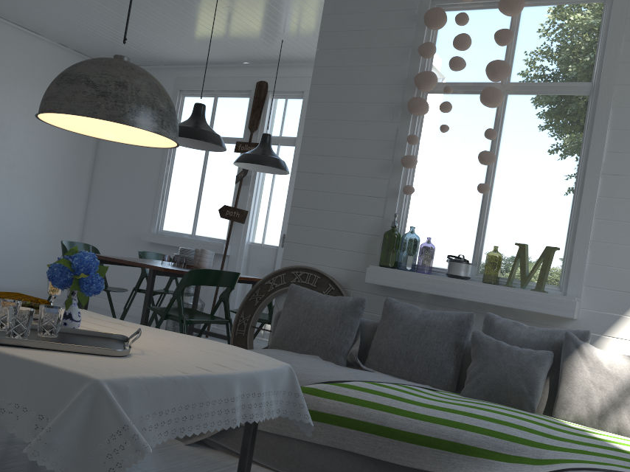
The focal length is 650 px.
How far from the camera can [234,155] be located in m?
8.89

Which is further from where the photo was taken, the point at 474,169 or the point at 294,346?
the point at 474,169

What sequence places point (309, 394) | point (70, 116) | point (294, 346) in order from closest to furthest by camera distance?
point (70, 116), point (309, 394), point (294, 346)

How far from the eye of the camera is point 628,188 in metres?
4.21

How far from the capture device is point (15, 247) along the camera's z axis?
916 cm

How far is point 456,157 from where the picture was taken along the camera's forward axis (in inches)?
192

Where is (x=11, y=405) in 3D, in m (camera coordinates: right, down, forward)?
(-1.00, 0.56, 2.14)

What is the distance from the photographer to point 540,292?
4.25 m

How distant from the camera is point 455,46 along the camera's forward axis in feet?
15.7

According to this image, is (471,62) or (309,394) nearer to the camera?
(309,394)

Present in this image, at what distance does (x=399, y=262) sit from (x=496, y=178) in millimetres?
5500

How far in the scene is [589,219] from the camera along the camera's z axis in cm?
429

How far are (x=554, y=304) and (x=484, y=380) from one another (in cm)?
77

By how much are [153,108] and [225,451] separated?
2084mm

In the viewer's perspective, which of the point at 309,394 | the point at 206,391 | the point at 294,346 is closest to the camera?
the point at 206,391

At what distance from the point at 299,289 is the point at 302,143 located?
1.38 metres

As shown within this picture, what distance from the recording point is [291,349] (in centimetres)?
448

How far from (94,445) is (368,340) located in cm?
263

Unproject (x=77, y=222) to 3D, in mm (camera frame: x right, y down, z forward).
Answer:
(-3646, -208, 10019)

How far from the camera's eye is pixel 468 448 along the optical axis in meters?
3.10

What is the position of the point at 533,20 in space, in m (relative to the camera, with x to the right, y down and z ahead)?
(1.56, -1.53, 4.71)

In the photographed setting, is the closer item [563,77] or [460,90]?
[563,77]

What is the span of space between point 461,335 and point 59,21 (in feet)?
22.3
